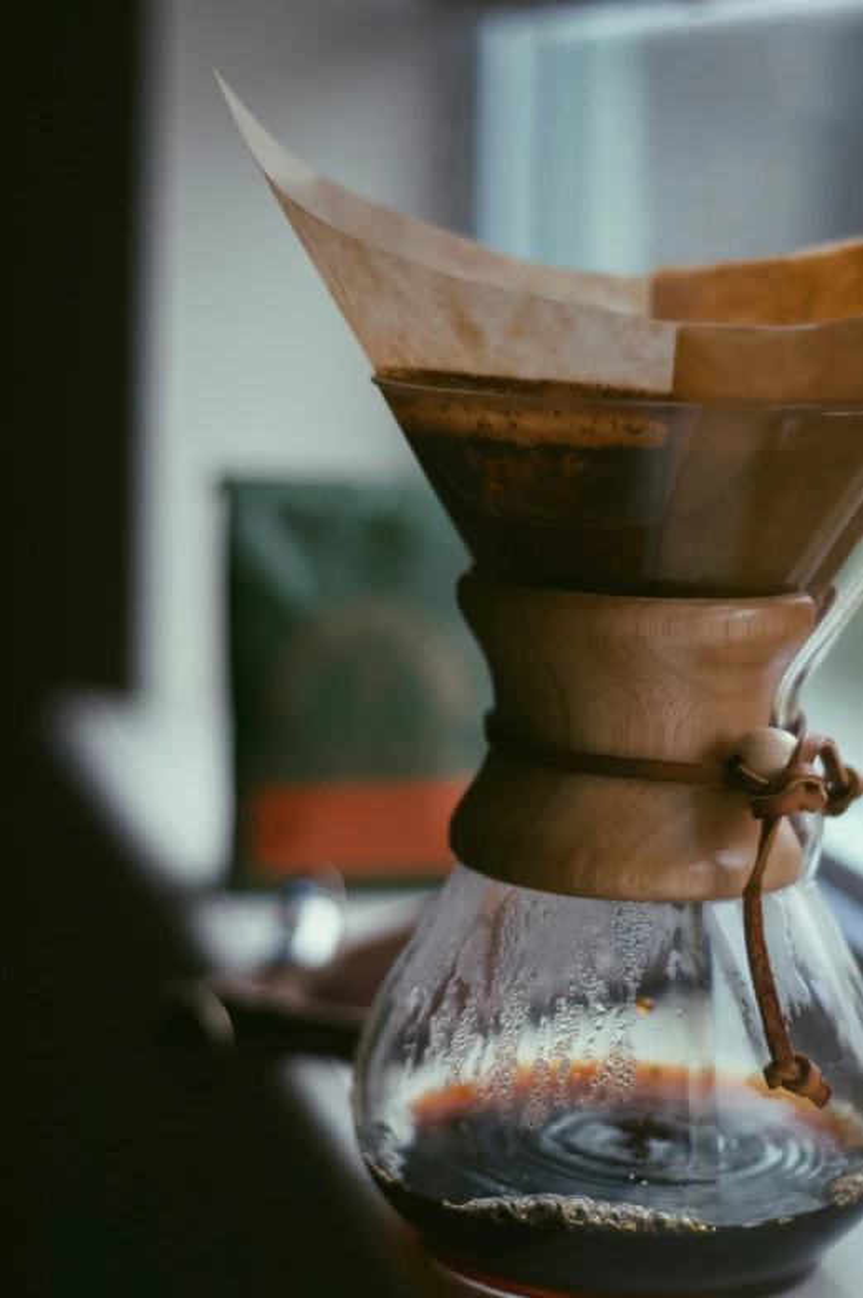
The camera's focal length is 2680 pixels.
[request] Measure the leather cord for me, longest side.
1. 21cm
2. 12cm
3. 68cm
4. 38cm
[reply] 2
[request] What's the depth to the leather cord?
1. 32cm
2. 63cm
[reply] 2
